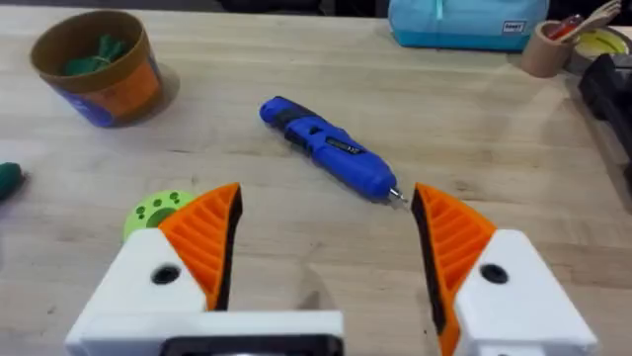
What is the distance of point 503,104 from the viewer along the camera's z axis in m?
0.518

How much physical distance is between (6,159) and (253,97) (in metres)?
0.349

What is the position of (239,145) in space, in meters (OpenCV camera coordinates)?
(-0.112, -0.037, 0.501)

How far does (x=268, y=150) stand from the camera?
0.500 meters

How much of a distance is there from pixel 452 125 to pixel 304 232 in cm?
25.6

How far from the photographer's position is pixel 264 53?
53.6cm

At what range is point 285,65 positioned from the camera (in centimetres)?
53.1

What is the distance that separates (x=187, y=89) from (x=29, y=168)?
0.779 feet

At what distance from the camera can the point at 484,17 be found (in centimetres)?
50.2

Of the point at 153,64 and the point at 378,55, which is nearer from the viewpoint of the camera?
the point at 153,64

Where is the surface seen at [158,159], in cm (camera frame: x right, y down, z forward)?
(-22.2, -1.8, 49.6)

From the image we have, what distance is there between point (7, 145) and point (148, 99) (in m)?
0.211

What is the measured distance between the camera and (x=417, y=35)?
52.7 cm

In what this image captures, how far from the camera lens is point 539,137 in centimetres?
50.6

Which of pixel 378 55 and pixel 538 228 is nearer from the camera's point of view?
pixel 538 228

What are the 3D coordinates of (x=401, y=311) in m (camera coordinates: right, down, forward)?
(0.101, 0.172, 0.450)

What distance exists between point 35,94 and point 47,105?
27 mm

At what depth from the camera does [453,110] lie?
51.6cm

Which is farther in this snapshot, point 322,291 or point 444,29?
point 444,29

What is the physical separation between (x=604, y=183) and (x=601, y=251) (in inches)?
4.20

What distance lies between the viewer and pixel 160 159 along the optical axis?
1.628ft
